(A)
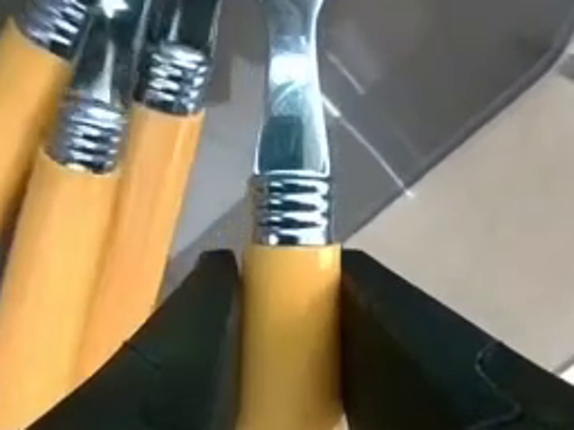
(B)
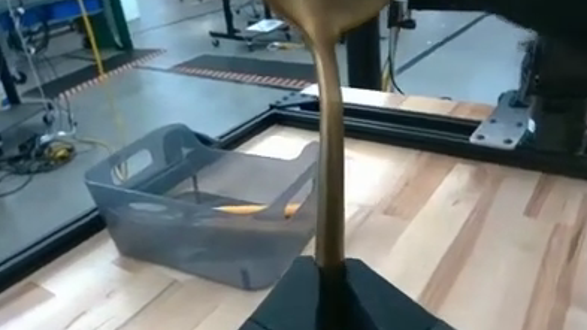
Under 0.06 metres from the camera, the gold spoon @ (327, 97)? no
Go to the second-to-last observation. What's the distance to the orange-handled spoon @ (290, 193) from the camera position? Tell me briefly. Roughly 0.097 metres from the viewpoint.
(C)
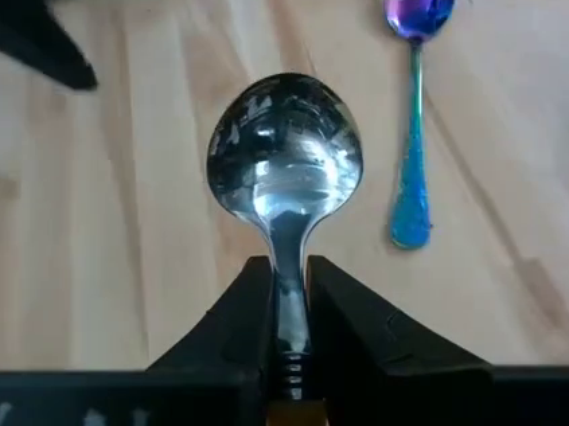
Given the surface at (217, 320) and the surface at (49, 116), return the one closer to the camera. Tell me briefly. The surface at (217, 320), I think.
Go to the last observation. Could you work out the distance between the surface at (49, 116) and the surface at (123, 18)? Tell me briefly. Approximately 0.102 metres.
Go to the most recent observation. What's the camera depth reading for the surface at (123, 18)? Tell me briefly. It's 0.340 metres away.
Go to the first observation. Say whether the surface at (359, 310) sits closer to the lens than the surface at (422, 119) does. yes
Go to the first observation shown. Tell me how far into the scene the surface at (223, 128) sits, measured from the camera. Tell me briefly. That's 0.156 metres.
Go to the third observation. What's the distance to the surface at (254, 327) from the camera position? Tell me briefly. 0.070 metres or so.
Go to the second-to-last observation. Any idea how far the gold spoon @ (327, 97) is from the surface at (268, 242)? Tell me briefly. Roughly 0.296 metres.
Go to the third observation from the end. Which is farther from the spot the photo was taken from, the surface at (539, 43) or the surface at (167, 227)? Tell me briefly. The surface at (539, 43), it's more distant.
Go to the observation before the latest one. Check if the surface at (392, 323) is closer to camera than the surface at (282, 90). yes
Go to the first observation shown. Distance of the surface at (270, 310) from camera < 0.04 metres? no
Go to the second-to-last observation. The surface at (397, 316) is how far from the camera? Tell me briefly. It's about 0.075 metres away.
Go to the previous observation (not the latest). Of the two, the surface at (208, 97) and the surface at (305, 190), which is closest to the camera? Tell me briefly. The nearer one is the surface at (305, 190).
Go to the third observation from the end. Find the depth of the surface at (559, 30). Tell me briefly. Looks like 0.166 metres.
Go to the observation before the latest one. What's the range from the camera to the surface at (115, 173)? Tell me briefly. The depth is 0.463 metres.
